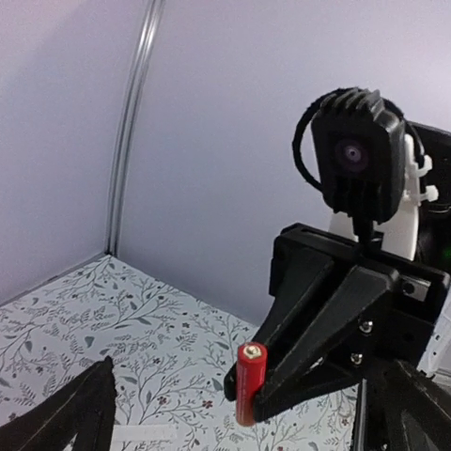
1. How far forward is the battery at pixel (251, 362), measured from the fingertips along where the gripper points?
approx. 1.1 centimeters
